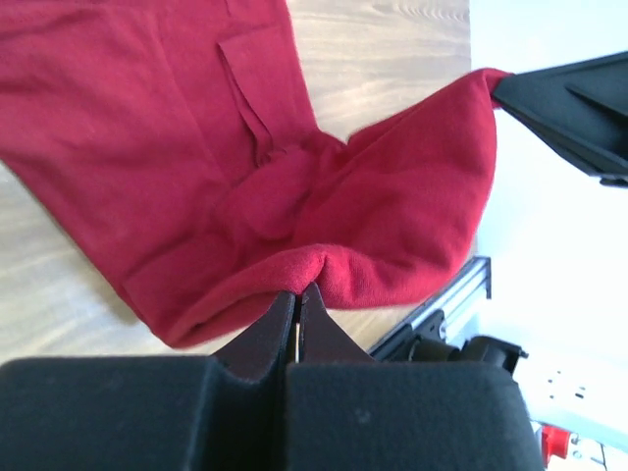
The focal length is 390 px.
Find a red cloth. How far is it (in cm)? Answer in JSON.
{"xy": [158, 125], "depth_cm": 26.0}
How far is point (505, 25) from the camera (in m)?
0.605
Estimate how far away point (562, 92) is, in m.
0.199
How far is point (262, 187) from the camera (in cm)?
30.8
